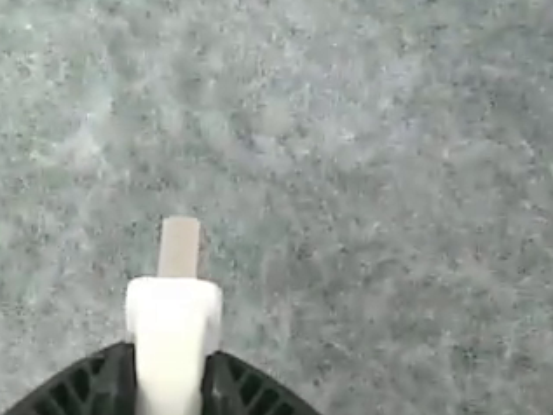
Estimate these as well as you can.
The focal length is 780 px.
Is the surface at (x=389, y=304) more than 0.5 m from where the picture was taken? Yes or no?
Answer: No.
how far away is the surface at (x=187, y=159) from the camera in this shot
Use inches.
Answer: Roughly 8.0 in.
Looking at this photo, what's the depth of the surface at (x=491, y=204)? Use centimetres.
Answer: Approximately 21.6 cm.
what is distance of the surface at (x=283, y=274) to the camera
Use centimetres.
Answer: The camera is 20.2 cm from the surface at (x=283, y=274).
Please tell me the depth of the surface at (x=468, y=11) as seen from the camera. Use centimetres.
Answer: Roughly 22.5 cm from the viewpoint.
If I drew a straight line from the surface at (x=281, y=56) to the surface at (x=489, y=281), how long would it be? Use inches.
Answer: Approximately 3.2 in.
